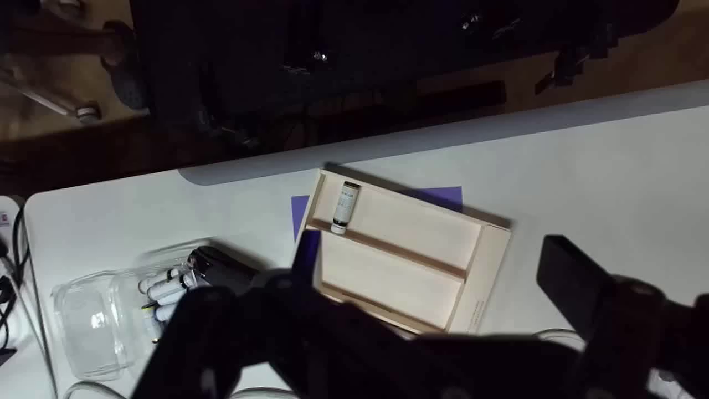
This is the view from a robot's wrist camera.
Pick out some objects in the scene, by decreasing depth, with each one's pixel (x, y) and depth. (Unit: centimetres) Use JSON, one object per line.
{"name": "clear plastic container", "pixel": [100, 316], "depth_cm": 70.5}
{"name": "small white bottle", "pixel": [153, 329], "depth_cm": 68.3}
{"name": "wooden tray", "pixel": [415, 266], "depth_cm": 60.2}
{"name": "small white bottle", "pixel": [344, 209], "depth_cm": 60.2}
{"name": "purple paper sheet", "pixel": [450, 198], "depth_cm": 59.2}

